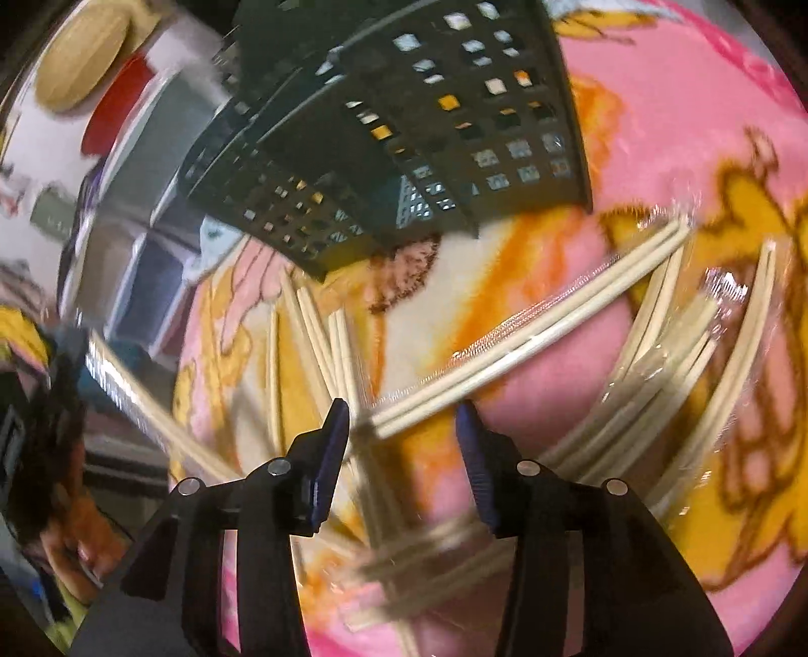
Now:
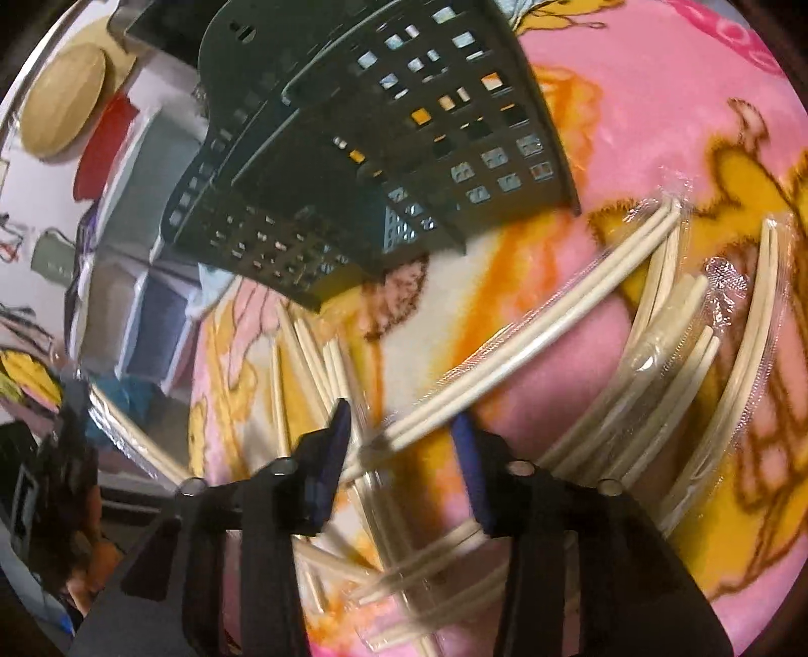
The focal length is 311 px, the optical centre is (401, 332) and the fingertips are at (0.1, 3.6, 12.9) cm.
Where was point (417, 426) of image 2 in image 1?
[419, 408]
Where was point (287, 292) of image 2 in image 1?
[294, 258]
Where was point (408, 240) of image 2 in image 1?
[422, 218]
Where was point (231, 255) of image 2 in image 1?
[243, 215]
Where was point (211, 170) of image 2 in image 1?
[233, 130]
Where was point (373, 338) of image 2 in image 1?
[378, 310]
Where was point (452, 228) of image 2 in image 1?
[468, 211]
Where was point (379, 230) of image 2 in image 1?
[393, 206]
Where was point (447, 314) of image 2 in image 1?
[454, 294]
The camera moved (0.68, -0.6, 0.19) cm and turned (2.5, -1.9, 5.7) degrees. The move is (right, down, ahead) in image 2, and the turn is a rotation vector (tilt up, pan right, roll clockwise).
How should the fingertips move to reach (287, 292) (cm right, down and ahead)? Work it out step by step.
In image 1: (294, 258)
Lens distortion: small
Corrected for the turn = (294, 258) rotated by (-2.5, 1.9, -5.7) degrees = (300, 283)
Parallax in x = 300 - 287 = 13 px
Pixels from centre = 300 - 401 = -101 px
Depth = (focal length × move right - pixels from centre × move ahead) / parallax = (311 × 0.68 - (-101) × 0.19) / 13 = (211.48 - (-19.19)) / 13 = 230.67 / 13 = 17.7 cm
Right of the camera ≈ -6.9 cm
Down from the camera ≈ -2.3 cm
From the fingertips = (right, down, depth) - fingertips = (-6.9, -2.3, 17.7) - (0.1, 3.6, 12.9) = (-7.0, -5.9, 4.8) cm
Between the fingers? no
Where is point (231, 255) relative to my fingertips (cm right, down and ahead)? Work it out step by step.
In image 1: (243, 215)
Lens distortion: too large to triangulate
Estimated depth ≈ 14.5 cm
Right of the camera ≈ -9.1 cm
Down from the camera ≈ -4.1 cm
From the fingertips = (right, down, depth) - fingertips = (-9.1, -4.1, 14.5) - (0.1, 3.6, 12.9) = (-9.2, -7.7, 1.6) cm
Between the fingers? no
